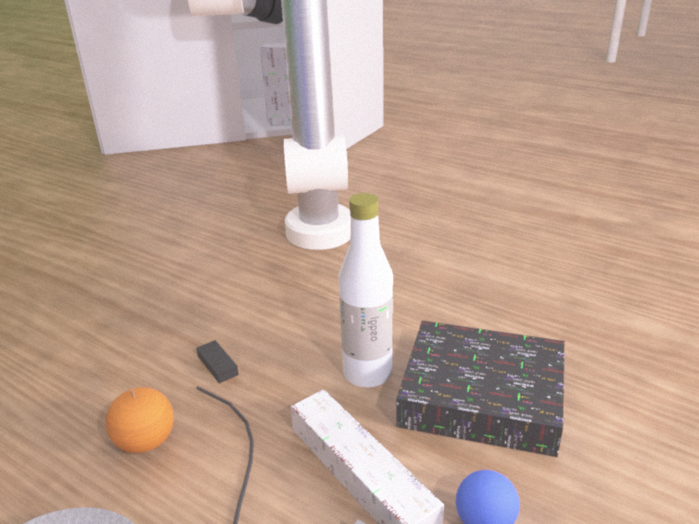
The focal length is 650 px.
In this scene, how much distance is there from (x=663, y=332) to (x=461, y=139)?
723 millimetres

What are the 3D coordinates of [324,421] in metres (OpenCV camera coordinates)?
(-0.026, 0.165, 0.673)

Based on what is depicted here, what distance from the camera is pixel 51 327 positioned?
892mm

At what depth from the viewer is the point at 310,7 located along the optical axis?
3.037 feet

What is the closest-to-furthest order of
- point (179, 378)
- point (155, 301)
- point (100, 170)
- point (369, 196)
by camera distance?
point (369, 196) < point (179, 378) < point (155, 301) < point (100, 170)

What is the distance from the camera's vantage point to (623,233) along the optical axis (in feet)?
3.486

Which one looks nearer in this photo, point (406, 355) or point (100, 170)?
point (406, 355)

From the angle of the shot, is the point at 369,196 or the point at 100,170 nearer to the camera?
the point at 369,196

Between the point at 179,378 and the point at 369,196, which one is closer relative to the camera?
the point at 369,196

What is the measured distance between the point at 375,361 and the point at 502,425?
161mm

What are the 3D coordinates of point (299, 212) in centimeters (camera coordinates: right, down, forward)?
(-8.1, -8.0, 105.8)

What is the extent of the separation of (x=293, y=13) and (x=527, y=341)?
0.558 meters

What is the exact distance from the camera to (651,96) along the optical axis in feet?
5.443

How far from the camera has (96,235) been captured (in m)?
1.115

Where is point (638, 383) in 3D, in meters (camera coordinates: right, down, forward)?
(0.336, 0.142, 0.760)

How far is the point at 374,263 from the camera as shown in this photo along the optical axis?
0.694m

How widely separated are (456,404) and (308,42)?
560 mm

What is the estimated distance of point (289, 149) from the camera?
0.987 m

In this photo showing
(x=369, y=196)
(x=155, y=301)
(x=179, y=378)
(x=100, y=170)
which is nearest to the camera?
(x=369, y=196)

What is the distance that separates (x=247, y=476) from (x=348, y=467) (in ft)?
0.358

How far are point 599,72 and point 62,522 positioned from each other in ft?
5.805

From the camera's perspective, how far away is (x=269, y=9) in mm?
1257

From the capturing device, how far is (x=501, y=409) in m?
0.671
